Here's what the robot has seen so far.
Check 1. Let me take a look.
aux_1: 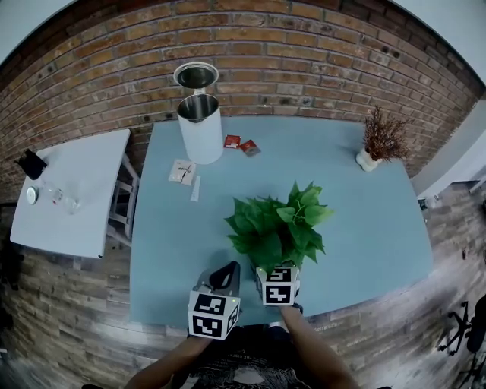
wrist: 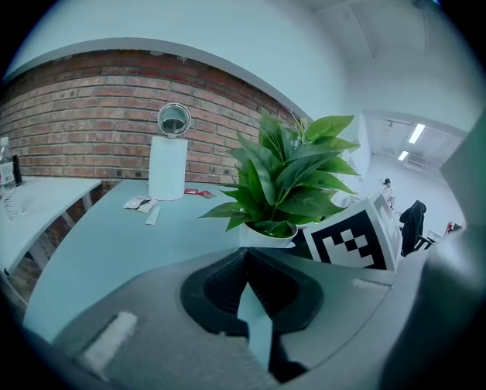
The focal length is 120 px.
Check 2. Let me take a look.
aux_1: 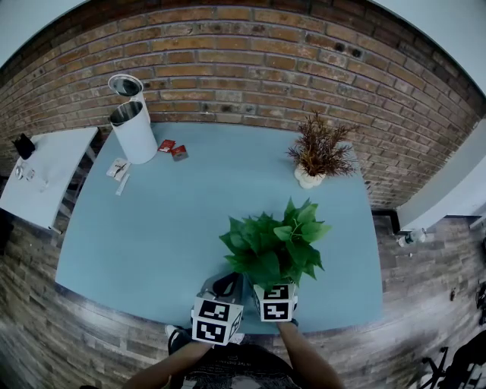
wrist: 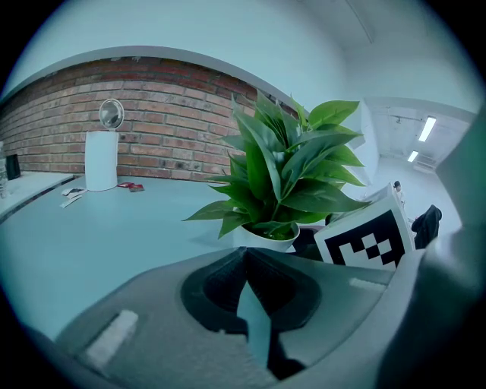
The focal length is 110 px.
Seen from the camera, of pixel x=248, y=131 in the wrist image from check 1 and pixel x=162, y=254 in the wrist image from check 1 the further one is pixel x=248, y=131 in the wrist image from check 1.
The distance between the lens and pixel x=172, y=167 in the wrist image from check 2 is twenty-two inches.
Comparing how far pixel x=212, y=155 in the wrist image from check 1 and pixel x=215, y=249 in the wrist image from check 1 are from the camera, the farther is pixel x=212, y=155 in the wrist image from check 1.
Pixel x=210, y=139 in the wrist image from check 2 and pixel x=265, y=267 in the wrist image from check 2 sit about twenty-six inches from each other.
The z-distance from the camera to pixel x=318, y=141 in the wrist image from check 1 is six inches.
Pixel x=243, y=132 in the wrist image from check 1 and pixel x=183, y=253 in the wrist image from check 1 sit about twenty-seven inches from each other.
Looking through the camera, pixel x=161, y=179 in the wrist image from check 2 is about twenty inches away.
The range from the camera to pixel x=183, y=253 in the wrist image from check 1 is eight inches.
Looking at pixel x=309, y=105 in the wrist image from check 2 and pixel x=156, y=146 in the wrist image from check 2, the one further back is pixel x=309, y=105 in the wrist image from check 2.
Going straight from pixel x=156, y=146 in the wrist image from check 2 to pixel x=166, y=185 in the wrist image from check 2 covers nine inches.
